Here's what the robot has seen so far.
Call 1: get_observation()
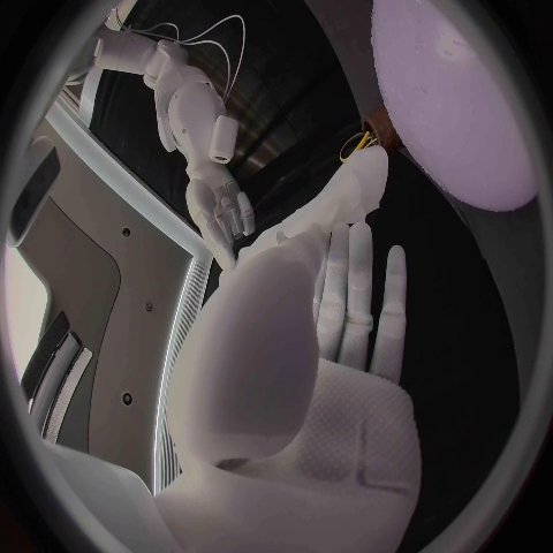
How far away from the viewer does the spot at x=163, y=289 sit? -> 1108 millimeters
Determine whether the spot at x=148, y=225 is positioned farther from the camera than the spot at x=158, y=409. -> Yes
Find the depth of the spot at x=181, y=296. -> 1218 millimeters
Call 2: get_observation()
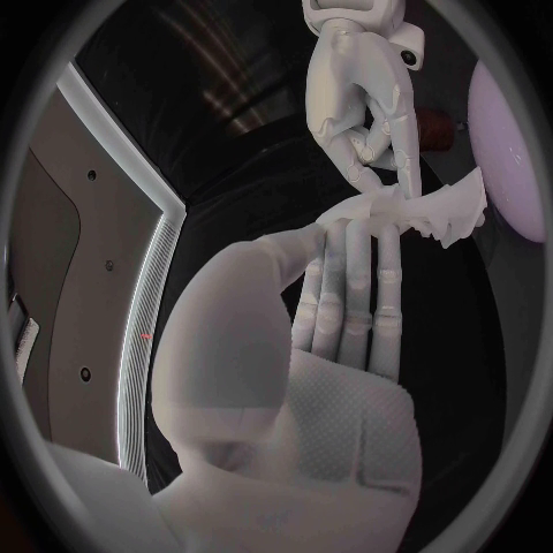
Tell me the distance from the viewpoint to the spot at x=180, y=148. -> 884 millimeters
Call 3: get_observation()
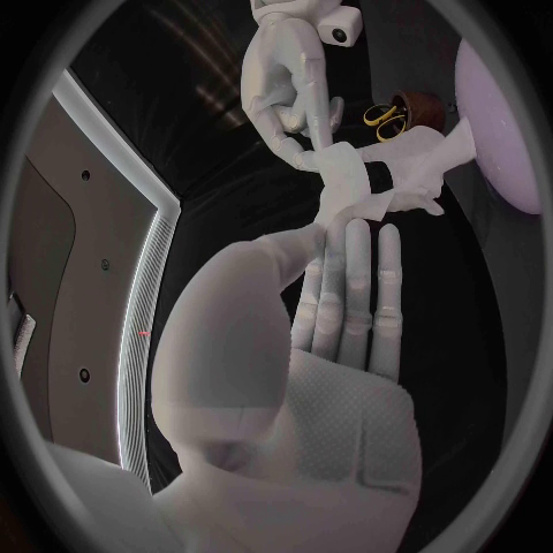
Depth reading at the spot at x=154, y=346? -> 859 millimeters
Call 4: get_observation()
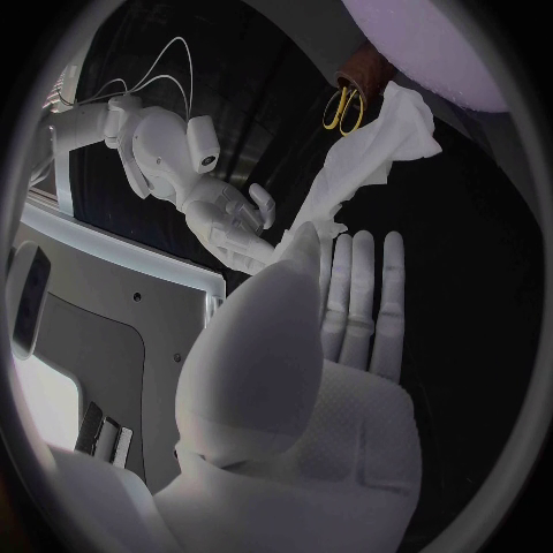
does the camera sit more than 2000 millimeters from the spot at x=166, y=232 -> No
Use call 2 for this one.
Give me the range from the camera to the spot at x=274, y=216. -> 739 millimeters
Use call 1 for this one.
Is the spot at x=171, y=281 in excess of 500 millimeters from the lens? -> Yes
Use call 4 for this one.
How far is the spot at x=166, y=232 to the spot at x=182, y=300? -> 502 millimeters
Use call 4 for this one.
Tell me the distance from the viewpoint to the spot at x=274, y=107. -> 753 millimeters
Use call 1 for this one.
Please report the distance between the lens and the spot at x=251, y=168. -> 1083 millimeters
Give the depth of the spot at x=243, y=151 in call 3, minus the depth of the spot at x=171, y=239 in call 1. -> -247 millimeters
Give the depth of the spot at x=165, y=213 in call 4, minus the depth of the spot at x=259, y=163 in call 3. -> 159 millimeters
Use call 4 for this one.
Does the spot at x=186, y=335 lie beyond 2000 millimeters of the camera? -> No
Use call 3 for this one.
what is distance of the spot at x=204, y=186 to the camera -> 1089 millimeters
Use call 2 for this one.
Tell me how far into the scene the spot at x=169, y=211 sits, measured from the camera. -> 1109 millimeters
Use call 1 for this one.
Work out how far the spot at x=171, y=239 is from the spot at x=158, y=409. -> 1160 millimeters
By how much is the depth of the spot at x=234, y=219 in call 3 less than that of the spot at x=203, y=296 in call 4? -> 554 millimeters
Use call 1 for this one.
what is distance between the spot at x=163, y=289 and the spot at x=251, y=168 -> 1071 millimeters
